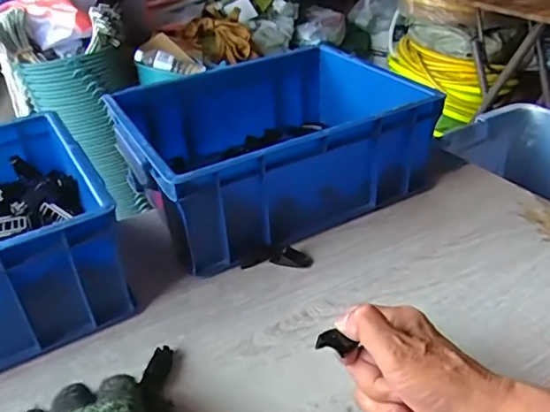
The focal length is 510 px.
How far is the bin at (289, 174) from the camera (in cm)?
64.1
